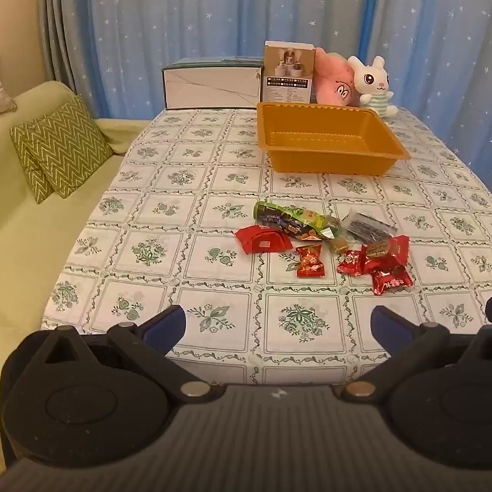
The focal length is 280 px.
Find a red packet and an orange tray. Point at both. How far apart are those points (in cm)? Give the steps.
Red packet: pixel (312, 267), depth: about 33.9 cm
Orange tray: pixel (303, 137), depth: about 59.5 cm
Difference in the image plane: about 25.9 cm
Depth difference = 59.5 - 33.9 = 25.6 cm
Distance = sqrt(difference in the image plane^2 + depth difference^2) = sqrt(25.9^2 + 25.6^2) = 36.4 cm
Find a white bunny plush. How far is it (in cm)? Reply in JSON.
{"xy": [371, 81], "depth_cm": 65.1}
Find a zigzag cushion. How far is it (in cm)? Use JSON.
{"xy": [66, 142], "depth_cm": 90.2}
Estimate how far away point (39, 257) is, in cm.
71.6
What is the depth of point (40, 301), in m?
0.612
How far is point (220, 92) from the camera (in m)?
0.676
